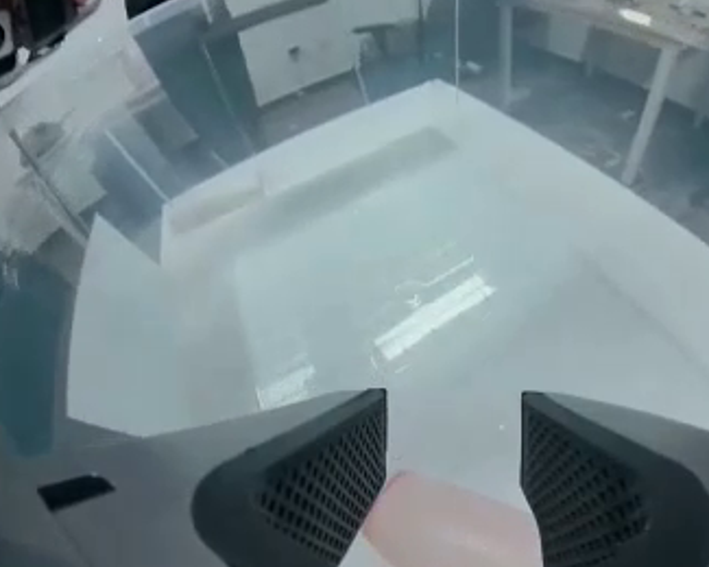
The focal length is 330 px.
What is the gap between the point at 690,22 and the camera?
0.329 ft

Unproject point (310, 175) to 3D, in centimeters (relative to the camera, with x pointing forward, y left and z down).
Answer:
(50.5, 7.2, -16.4)

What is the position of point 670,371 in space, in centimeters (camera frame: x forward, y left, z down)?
(20.8, -27.0, 9.3)

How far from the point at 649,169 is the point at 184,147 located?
636 millimetres

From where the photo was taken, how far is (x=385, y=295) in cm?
35.2

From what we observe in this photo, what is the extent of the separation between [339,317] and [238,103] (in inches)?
13.43

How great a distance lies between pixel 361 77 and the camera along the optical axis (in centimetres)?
47.6

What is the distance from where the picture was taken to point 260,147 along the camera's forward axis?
53.9 centimetres

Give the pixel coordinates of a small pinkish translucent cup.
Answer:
(443, 544)

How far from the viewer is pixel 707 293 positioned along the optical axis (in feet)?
0.719

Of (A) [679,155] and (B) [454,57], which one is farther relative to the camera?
(B) [454,57]

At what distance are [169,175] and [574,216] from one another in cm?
59.6

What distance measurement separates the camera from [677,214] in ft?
0.854

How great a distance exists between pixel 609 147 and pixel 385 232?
11.93 inches

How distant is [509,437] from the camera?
24.3 centimetres

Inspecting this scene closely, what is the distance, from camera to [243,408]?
33.6 centimetres

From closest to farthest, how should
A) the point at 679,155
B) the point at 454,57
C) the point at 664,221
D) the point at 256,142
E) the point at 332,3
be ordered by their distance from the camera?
the point at 679,155 < the point at 664,221 < the point at 332,3 < the point at 454,57 < the point at 256,142

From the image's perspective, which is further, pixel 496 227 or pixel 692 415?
pixel 496 227
